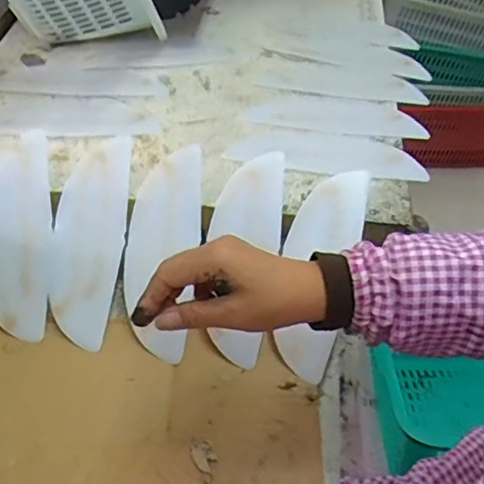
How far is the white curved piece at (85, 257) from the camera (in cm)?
57.4
